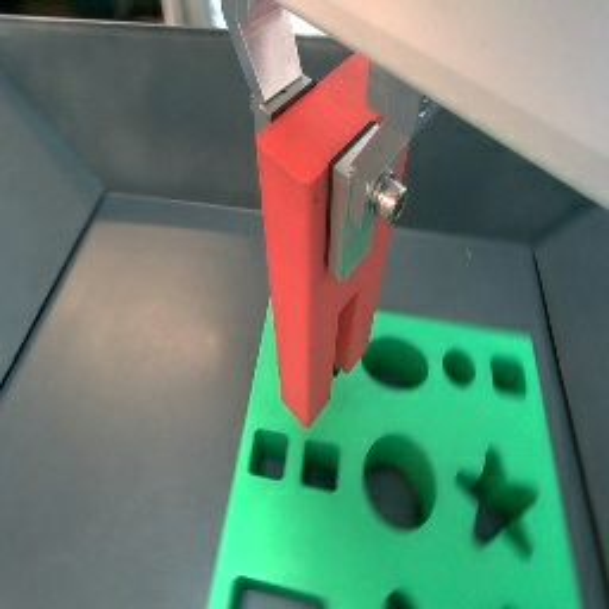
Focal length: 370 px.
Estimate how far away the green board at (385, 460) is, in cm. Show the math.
Actual size ≈ 22.9 cm
Edge pixels: (239, 460), (553, 460)
Size in the image = 553 - 239 = 314 px
Depth = focal length × actual size / size in the image = 370 × 22.9 / 314 = 27.0 cm
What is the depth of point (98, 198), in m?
0.475
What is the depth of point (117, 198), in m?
0.479
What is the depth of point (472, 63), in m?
0.066
